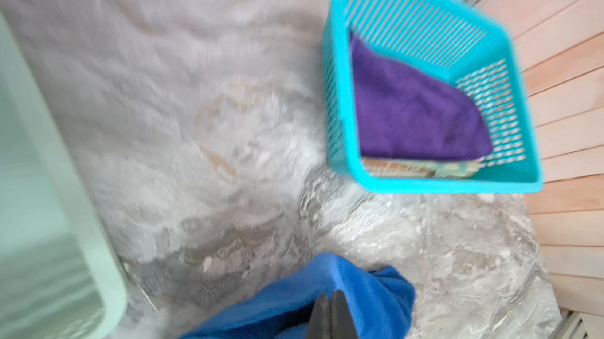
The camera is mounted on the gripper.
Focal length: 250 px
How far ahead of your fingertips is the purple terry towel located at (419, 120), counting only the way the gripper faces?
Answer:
About 28.5 centimetres.
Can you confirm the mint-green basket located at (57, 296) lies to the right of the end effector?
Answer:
no
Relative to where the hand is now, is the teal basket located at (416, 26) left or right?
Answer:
I'm going with right.
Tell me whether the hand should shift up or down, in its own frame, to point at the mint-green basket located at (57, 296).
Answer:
Move the gripper down.
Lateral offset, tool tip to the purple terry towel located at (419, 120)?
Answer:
I'd say 13.4 centimetres right.
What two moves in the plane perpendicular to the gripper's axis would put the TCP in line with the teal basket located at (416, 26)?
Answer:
It's 13.8 centimetres right and 9.8 centimetres up in the gripper's frame.
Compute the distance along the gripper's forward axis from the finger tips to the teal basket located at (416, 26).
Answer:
Estimated 36.3 centimetres.
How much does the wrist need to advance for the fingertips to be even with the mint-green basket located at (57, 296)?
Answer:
About 6.7 centimetres along the axis.
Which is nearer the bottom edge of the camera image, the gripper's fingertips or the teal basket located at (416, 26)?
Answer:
The gripper's fingertips are nearer the bottom of the camera image than the teal basket located at (416, 26).
